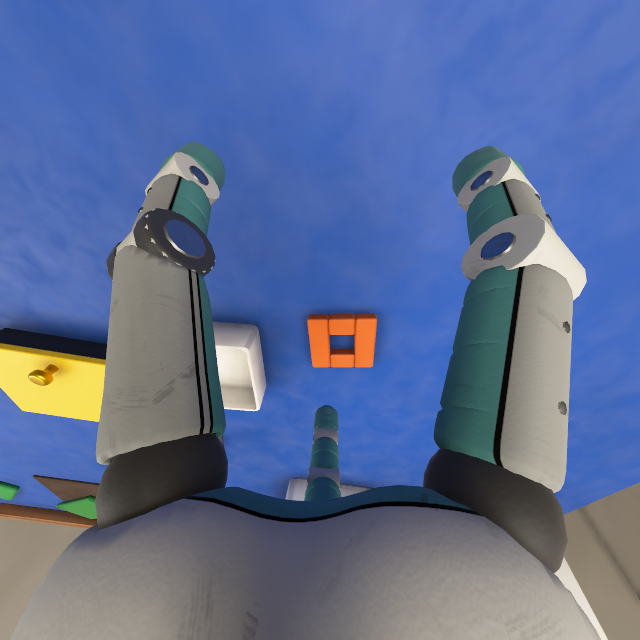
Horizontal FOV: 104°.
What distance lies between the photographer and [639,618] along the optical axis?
1144 mm

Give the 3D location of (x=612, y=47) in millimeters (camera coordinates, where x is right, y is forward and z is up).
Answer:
(167, 142, 155)

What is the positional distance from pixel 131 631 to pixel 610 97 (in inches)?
11.43

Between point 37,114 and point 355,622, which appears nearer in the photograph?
point 355,622

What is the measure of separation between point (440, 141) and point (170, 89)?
185 millimetres

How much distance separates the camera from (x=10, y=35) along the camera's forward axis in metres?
0.155

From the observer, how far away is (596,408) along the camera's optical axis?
0.329 meters

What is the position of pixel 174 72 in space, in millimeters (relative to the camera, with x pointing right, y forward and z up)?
(-93, 160, 159)

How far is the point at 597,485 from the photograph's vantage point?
45.5cm

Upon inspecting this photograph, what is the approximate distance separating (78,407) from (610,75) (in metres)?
0.588

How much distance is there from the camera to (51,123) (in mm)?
180

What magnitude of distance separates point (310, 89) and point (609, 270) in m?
0.286

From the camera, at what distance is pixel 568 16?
0.448ft

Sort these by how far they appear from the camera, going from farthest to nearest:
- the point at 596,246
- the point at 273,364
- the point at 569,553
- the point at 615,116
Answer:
the point at 569,553, the point at 273,364, the point at 596,246, the point at 615,116

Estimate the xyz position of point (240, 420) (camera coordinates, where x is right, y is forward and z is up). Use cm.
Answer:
(-12.8, 40.0, -16.1)

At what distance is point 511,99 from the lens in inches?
6.21

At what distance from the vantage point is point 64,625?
2.5cm

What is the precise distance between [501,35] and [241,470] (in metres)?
0.656

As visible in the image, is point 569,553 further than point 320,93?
Yes

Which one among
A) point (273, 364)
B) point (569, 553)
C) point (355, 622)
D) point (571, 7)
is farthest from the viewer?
point (569, 553)

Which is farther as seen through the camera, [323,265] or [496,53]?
[323,265]

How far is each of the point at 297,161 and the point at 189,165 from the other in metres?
0.129

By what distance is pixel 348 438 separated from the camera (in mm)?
412
